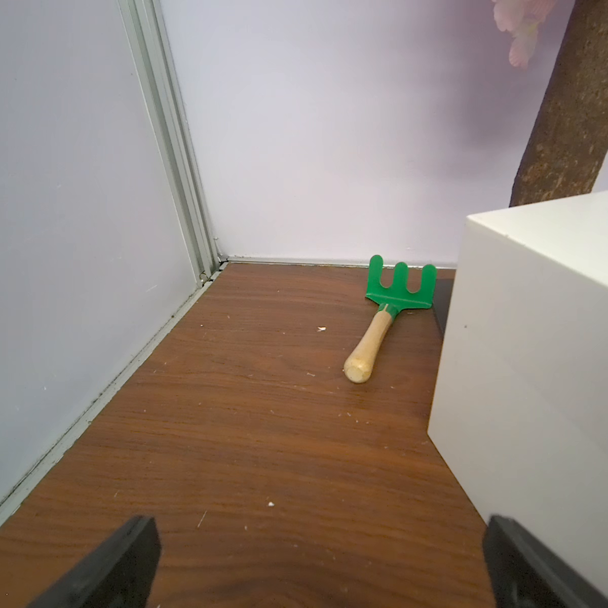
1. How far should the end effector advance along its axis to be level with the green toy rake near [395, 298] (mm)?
Roughly 284 millimetres ahead of the tips.
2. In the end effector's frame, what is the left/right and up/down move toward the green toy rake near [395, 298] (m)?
It's 0.088 metres to the right and 0.058 metres down.
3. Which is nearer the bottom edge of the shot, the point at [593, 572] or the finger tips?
The point at [593, 572] is closer to the bottom edge than the finger tips.
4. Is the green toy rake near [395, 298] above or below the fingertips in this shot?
The green toy rake near [395, 298] appears above the fingertips in the shot.
